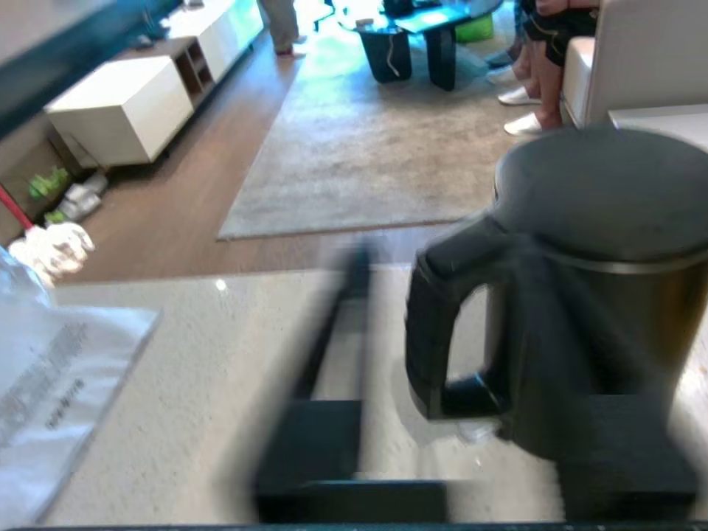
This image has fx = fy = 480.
- closer to camera: the spot at 4,195 or the spot at 198,317?
[1] the spot at 4,195
[2] the spot at 198,317
- 2
- How much depth separates the spot at 23,504 from the spot at 105,91?
[1] 32.1 feet
[2] 7.2 feet
[3] 67.9 feet
[4] 15.2 feet
- 2
- what depth is the spot at 354,192 at
[1] 3.3 feet
[2] 15.7 feet
[3] 1.5 feet
[4] 7.2 feet
- 4
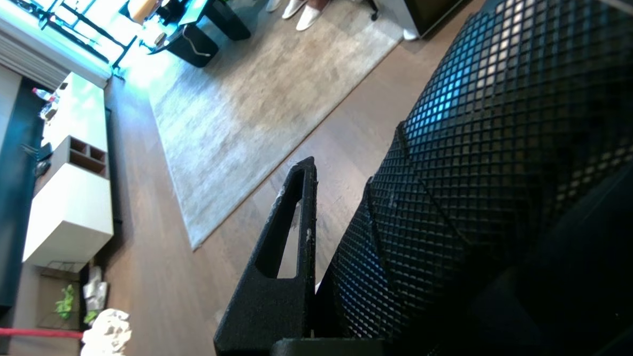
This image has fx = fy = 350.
- closer to camera: the spot at 255,5 or the spot at 103,279?
[1] the spot at 103,279
[2] the spot at 255,5
- 1
- what depth is the spot at 155,203 at
[1] 7.9 feet
[2] 13.2 feet
- 1
